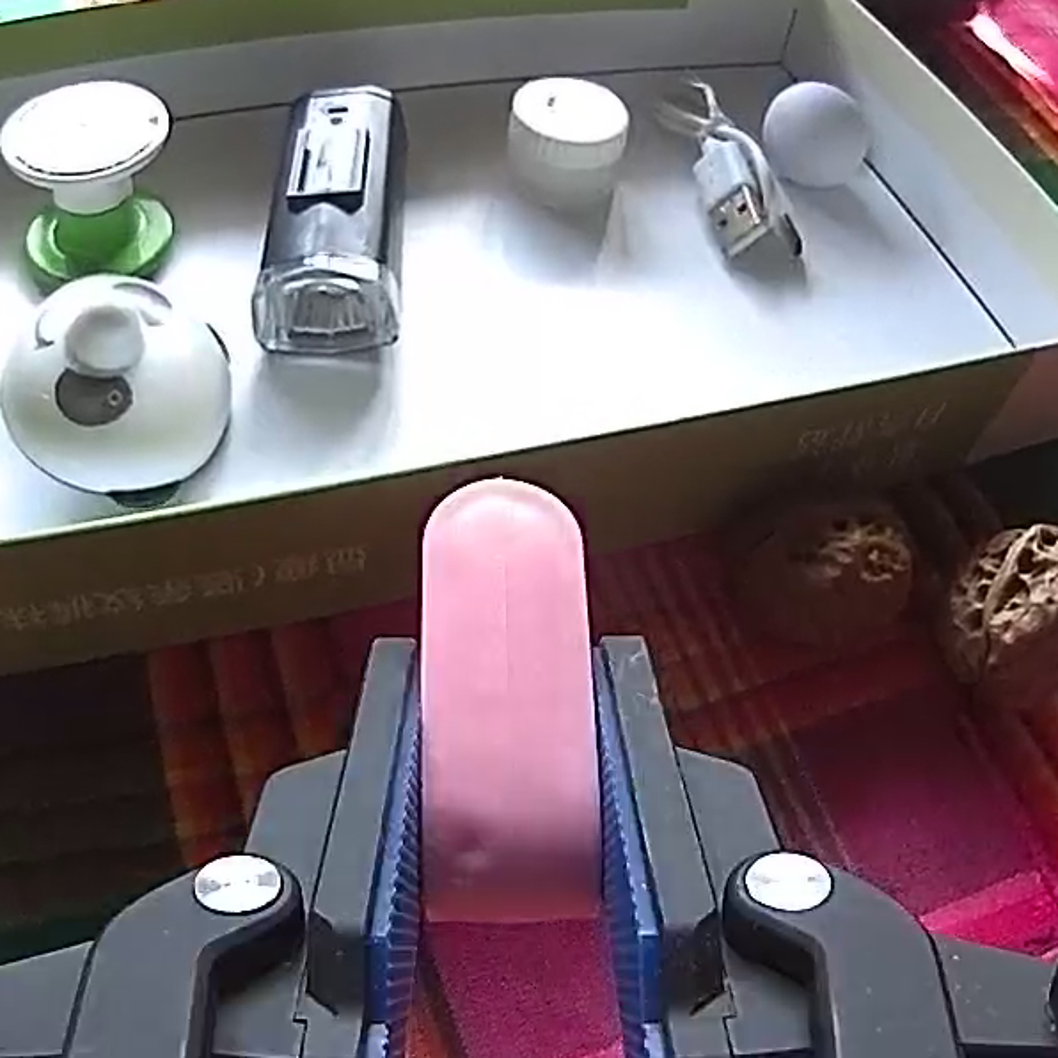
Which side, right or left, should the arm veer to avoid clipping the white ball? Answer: left
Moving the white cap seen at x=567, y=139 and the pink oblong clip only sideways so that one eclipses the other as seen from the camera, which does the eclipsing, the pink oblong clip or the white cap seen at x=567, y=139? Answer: the pink oblong clip
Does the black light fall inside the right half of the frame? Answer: no
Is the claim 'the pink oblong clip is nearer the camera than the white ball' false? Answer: no
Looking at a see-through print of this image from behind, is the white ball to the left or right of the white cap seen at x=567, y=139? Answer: left
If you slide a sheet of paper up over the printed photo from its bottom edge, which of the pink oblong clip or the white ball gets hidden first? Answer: the pink oblong clip
